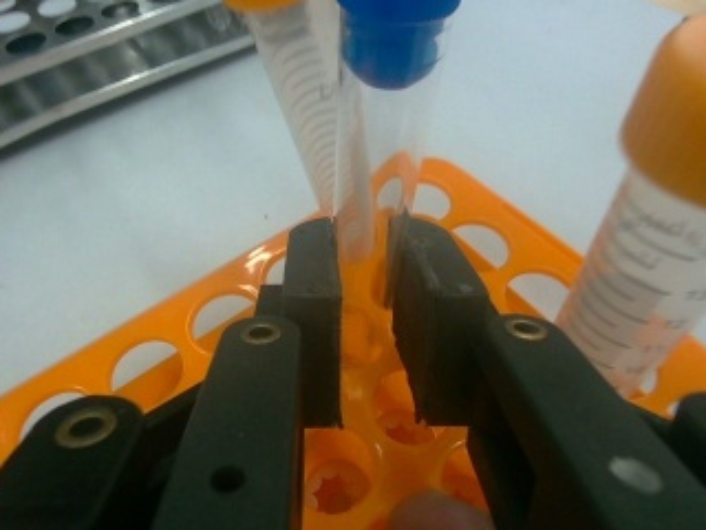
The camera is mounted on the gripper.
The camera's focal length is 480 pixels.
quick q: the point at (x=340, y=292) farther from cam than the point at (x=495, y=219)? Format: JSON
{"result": false}
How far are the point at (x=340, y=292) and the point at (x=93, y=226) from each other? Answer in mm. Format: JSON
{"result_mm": 169}
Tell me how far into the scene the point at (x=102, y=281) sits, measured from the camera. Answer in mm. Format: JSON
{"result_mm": 187}
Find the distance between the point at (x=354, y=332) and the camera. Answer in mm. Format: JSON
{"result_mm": 99}
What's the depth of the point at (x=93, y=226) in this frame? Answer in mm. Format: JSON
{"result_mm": 204}
